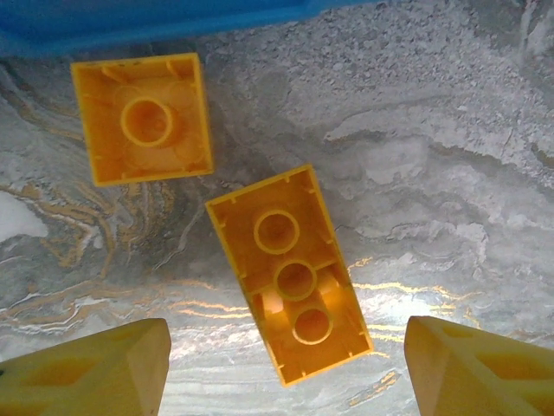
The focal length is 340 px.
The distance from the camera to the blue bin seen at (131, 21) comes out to 0.077 m.
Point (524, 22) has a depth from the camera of 0.119 m.
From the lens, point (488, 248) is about 0.133 m away.
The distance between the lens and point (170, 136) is 0.094 m.
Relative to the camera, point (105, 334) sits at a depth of 0.079 m.
